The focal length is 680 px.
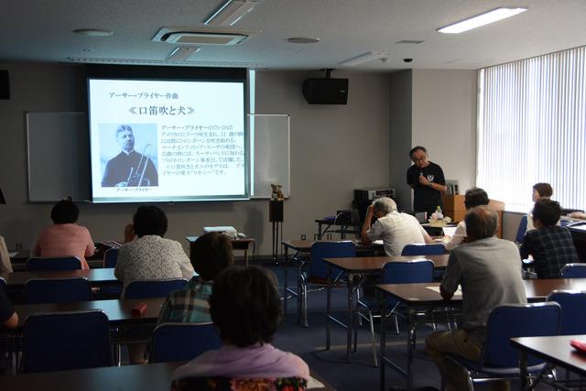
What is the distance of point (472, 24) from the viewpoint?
269 inches

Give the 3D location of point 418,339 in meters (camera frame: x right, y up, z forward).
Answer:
(1.12, -1.27, 6.06)

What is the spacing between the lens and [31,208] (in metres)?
9.70

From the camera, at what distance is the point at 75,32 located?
7219 millimetres

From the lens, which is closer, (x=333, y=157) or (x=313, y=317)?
(x=313, y=317)

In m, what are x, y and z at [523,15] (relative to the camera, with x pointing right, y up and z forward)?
(2.18, 1.71, 6.46)

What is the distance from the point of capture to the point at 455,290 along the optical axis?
389cm

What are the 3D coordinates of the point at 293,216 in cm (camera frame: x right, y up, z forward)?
(1, -33, 1080)

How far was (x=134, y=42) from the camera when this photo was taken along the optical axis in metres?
7.92

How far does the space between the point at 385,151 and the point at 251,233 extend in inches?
103

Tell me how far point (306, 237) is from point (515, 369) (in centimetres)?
741

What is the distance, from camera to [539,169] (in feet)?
30.5

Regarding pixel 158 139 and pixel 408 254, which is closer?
pixel 408 254

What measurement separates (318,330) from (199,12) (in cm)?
315

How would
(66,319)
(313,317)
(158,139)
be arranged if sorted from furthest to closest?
(158,139), (313,317), (66,319)

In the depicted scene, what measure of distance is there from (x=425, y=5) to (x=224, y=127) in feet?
15.1

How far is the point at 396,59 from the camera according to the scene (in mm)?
9453

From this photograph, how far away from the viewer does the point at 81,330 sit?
10.3 ft

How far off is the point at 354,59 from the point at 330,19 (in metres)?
2.84

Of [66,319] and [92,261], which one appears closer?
[66,319]

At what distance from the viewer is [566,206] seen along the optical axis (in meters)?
8.80

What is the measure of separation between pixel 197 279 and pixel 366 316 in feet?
12.3

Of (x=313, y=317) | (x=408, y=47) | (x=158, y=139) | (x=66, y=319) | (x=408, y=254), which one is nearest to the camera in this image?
(x=66, y=319)
